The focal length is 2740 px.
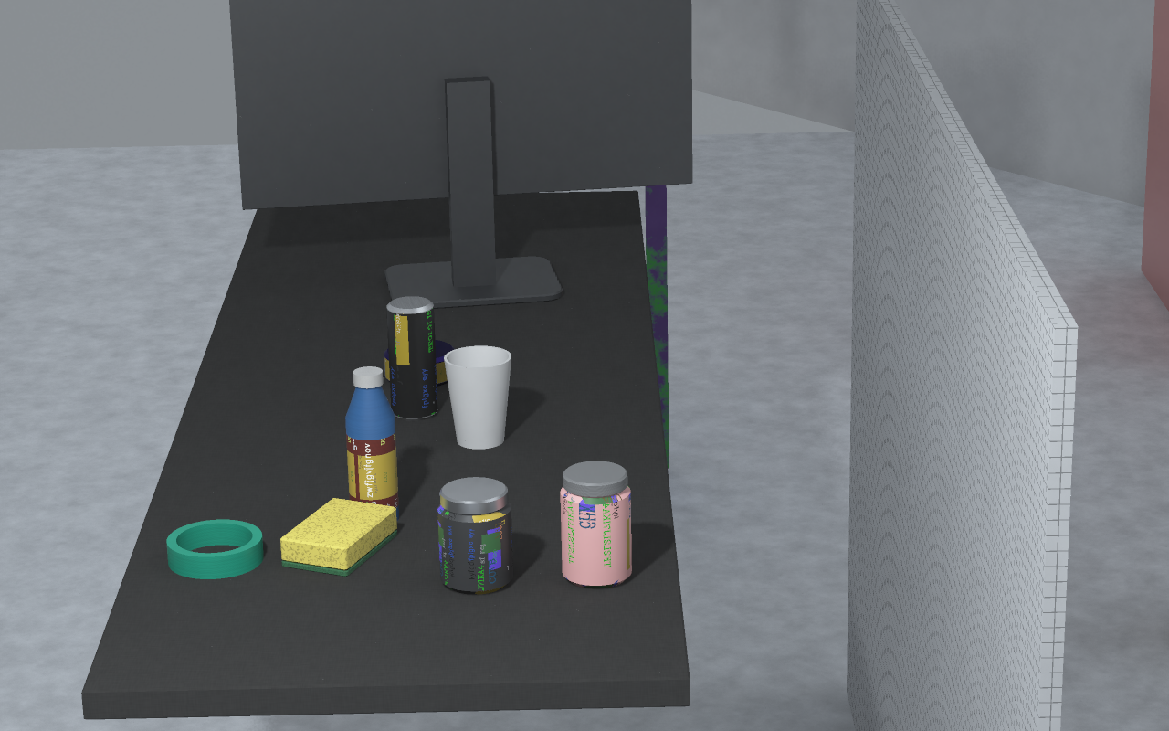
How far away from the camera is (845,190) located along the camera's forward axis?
22.753ft

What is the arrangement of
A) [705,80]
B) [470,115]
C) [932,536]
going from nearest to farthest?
1. [932,536]
2. [470,115]
3. [705,80]

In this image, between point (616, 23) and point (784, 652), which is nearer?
point (616, 23)

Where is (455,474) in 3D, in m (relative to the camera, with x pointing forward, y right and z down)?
(2.948, -0.139, 0.118)

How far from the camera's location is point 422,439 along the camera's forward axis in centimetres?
304.8

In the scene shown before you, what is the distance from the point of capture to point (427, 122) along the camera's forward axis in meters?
3.48

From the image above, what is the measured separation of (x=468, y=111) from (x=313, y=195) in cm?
22.7

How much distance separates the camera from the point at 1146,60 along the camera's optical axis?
663.4cm

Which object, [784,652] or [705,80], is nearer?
[784,652]

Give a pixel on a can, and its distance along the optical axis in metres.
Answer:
(412, 358), 3.075 metres

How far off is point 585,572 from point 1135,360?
325.6 centimetres

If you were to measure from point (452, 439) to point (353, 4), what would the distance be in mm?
668

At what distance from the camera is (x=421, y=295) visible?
3.50 m

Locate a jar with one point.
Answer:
[595,524]

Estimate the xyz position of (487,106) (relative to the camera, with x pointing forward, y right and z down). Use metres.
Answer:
(3.461, -0.123, -0.327)

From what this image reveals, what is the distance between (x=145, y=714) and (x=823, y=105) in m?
5.28

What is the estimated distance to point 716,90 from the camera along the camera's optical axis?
25.863ft

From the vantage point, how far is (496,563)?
2.64 metres

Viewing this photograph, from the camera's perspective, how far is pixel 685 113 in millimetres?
3530
